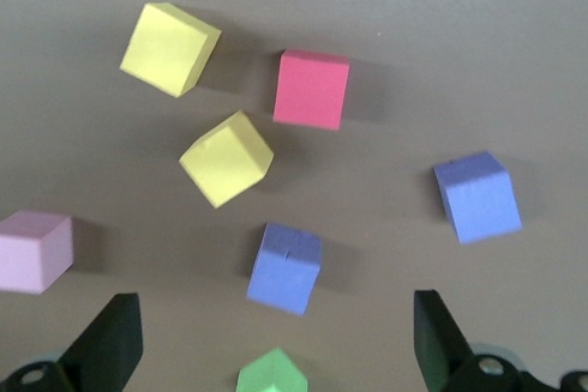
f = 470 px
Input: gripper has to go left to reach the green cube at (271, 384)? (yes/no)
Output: Yes.
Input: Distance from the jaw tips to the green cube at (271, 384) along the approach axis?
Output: 0.316 m.
